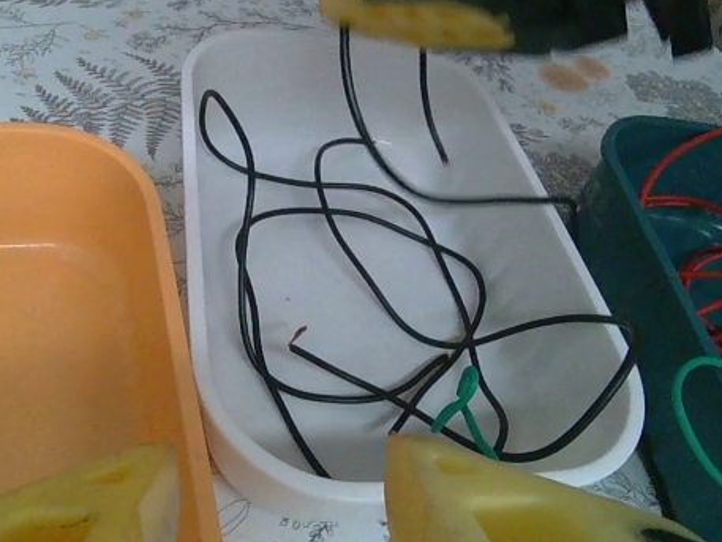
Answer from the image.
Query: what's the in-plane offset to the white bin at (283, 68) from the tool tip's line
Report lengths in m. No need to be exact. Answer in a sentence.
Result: Along its own axes, the gripper should go toward the white bin by 0.00m right and 0.01m up.
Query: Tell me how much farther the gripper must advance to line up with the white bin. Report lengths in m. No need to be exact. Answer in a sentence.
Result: The along-axis distance from the fingertips to the white bin works out to 0.28m.
